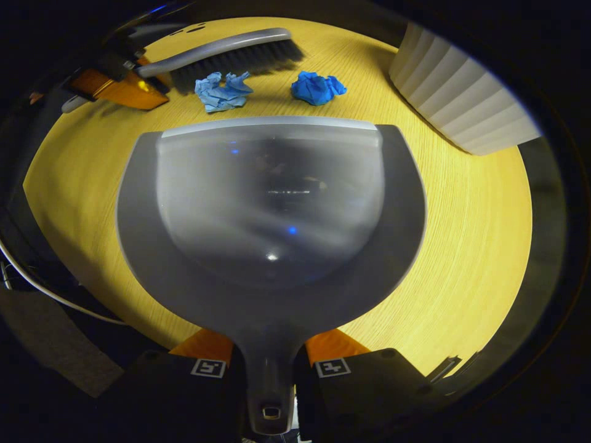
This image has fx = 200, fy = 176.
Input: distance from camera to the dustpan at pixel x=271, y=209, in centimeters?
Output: Its depth is about 14.8 centimeters.
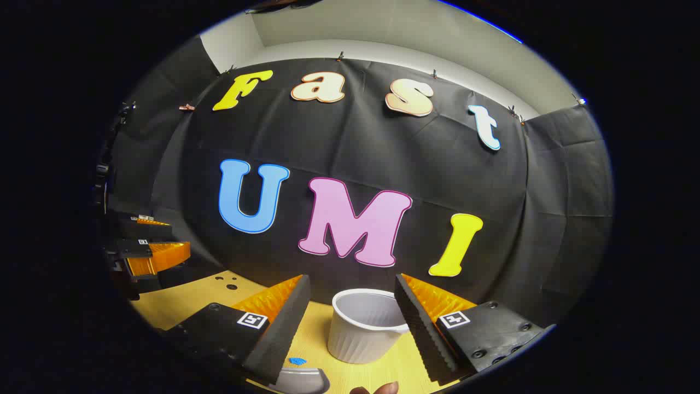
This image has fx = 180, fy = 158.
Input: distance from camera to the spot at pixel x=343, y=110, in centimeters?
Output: Its depth is about 50.9 centimeters.
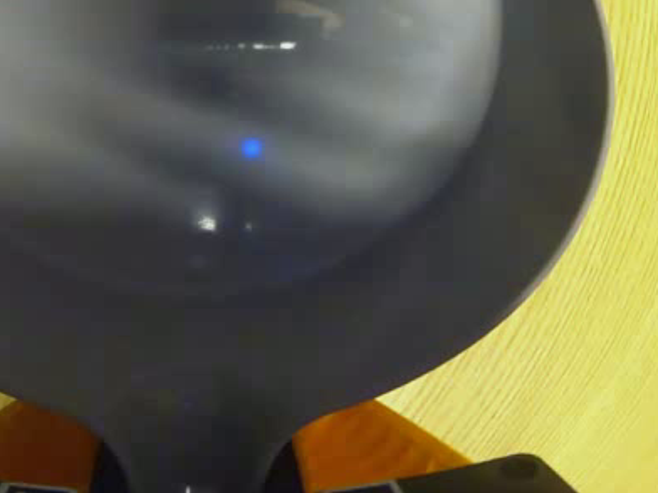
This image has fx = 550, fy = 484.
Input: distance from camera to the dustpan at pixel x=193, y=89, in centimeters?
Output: Its depth is about 13.7 centimeters.
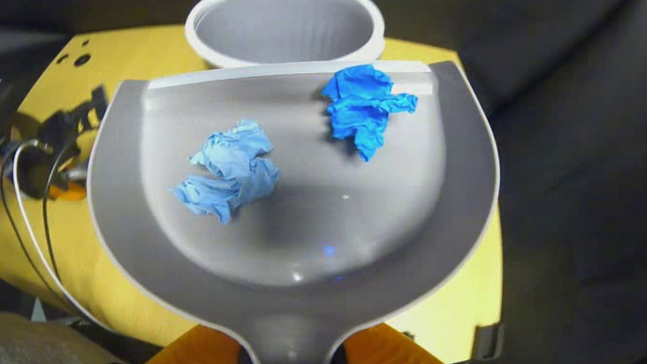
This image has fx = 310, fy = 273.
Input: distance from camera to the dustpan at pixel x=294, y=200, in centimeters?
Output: Its depth is about 15.3 centimeters.
